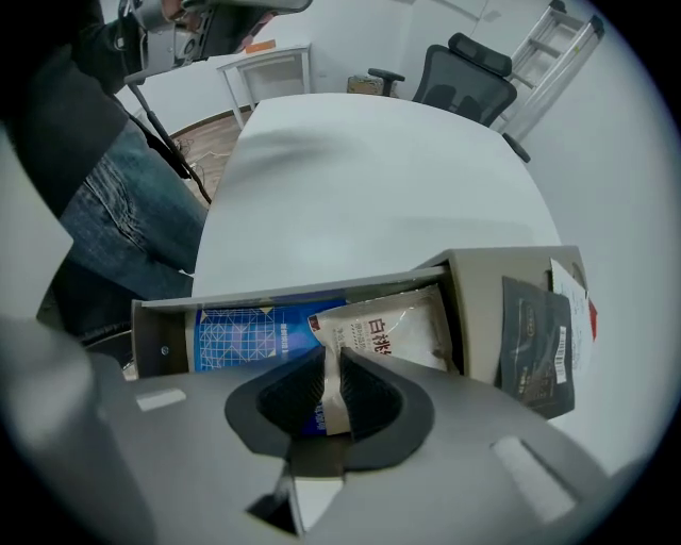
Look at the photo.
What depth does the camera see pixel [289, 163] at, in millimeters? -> 161
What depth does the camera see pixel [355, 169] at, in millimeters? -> 160
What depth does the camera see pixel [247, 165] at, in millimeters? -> 160
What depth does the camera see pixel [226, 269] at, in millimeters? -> 125
